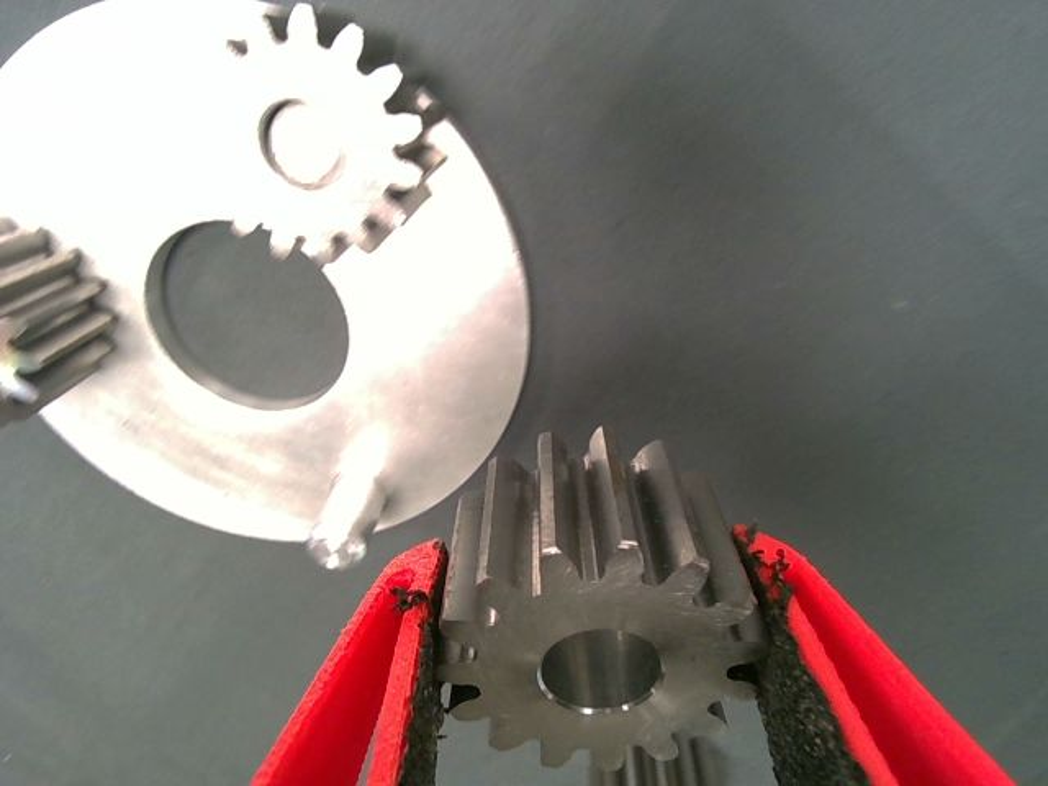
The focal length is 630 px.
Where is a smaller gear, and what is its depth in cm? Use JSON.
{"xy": [596, 647], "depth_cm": 8.6}
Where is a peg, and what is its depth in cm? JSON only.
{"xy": [347, 524], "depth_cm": 15.8}
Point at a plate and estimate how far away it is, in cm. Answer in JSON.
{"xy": [444, 361], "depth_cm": 15.9}
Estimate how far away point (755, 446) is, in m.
0.18
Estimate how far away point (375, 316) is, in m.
0.15
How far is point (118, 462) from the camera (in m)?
0.18
